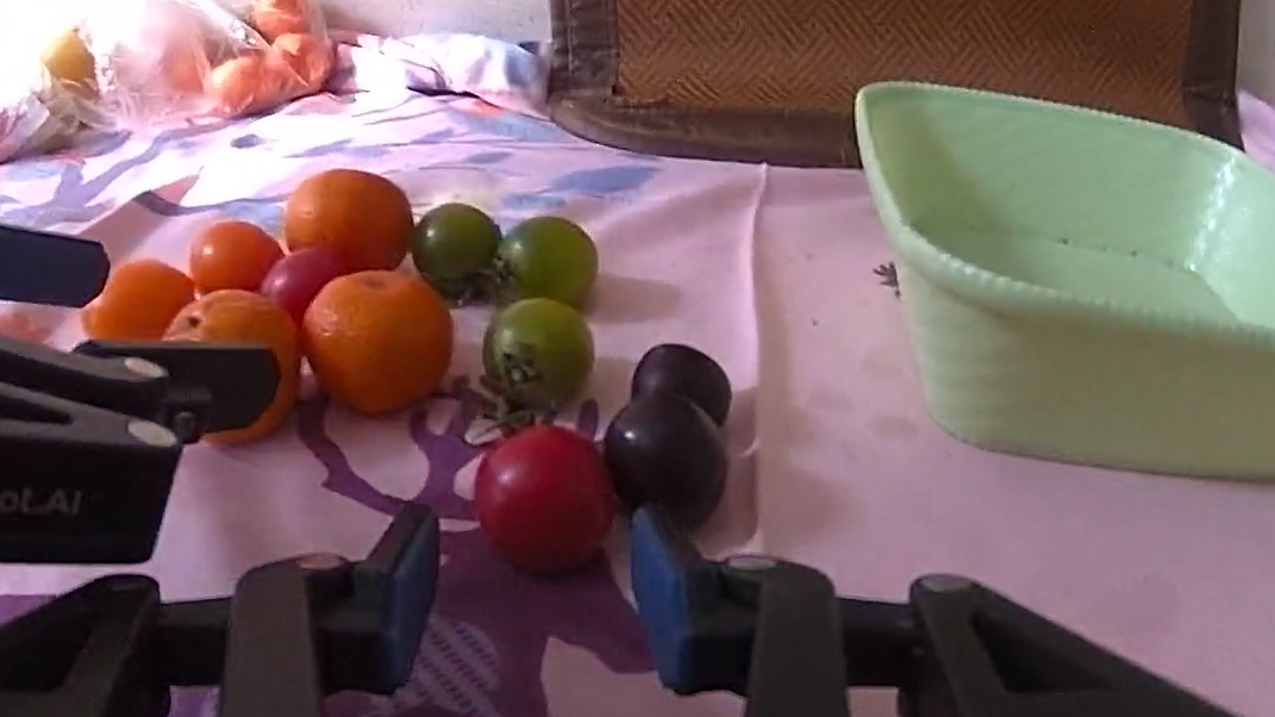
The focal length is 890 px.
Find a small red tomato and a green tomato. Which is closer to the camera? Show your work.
Small red tomato: at (541, 494), depth ≈ 16.9 cm
Green tomato: at (548, 257), depth ≈ 25.2 cm
Depths: 16.9 < 25.2
Closer: small red tomato
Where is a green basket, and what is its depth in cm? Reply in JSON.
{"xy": [1070, 247], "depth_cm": 29.4}
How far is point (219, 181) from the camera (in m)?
0.356
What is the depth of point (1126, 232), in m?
0.285
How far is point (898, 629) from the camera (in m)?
0.084
